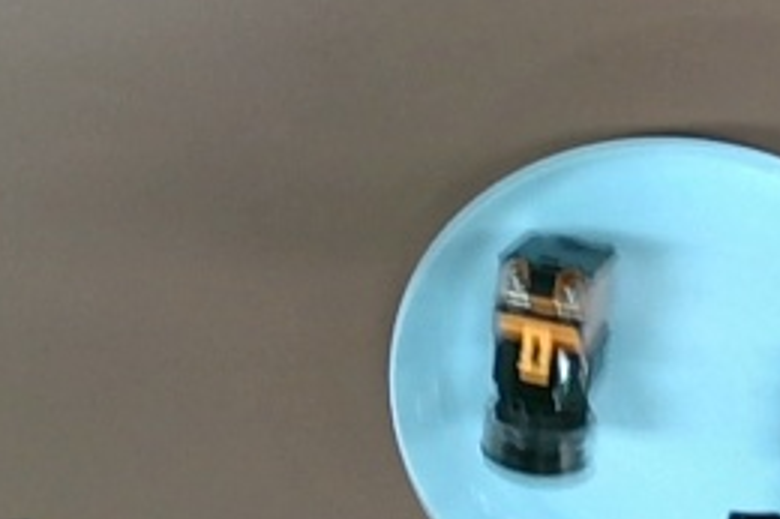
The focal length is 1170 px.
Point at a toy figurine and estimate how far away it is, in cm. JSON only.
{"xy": [550, 298], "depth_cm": 32.8}
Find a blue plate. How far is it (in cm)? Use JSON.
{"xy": [757, 265], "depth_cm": 34.7}
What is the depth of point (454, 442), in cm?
38.9
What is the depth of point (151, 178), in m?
0.40
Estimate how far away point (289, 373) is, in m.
0.41
